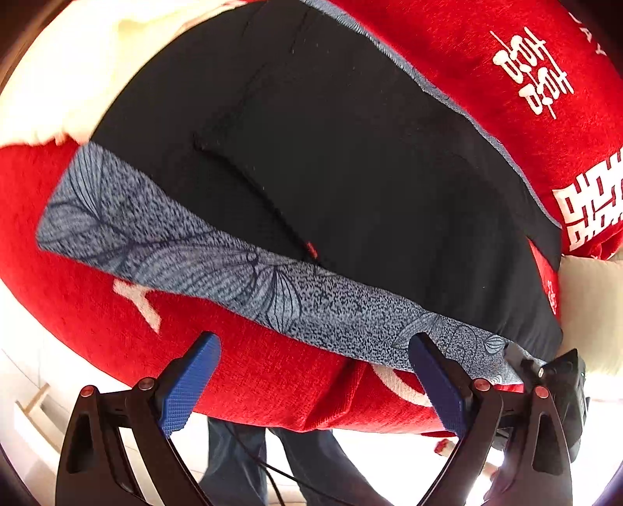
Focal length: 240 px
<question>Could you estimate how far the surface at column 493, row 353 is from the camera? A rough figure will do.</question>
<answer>22 centimeters.</answer>
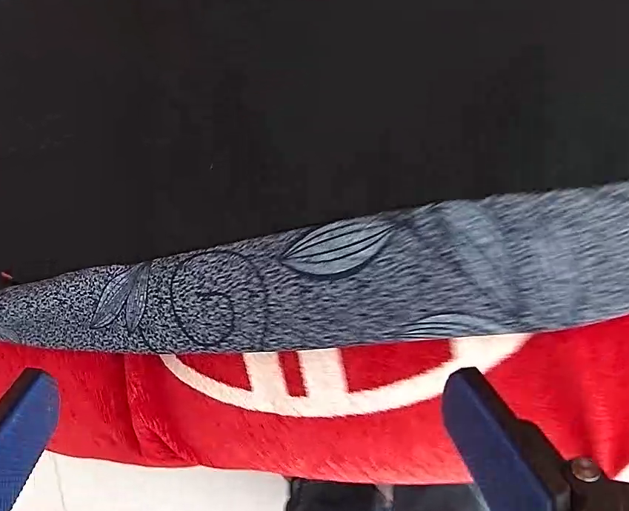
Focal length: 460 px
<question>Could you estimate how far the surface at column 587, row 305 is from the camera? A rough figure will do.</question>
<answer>16 centimeters.</answer>
